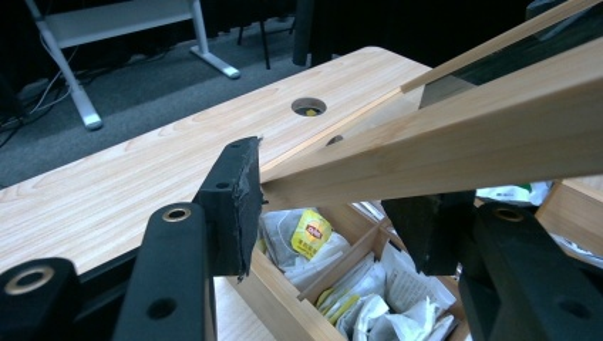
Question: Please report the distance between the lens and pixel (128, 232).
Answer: Approx. 279 mm.

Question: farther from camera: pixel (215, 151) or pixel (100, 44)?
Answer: Pixel (100, 44).

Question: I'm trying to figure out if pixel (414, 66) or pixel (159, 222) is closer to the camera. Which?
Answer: Pixel (159, 222).

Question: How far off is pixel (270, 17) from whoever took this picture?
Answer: Approx. 2318 mm.

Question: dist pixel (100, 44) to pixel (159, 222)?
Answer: Approx. 2175 mm.

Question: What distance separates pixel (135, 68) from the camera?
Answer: Approx. 1868 mm.

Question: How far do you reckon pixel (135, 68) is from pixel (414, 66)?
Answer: Approx. 1847 mm.

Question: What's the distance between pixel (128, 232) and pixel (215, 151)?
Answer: Approx. 128 mm.

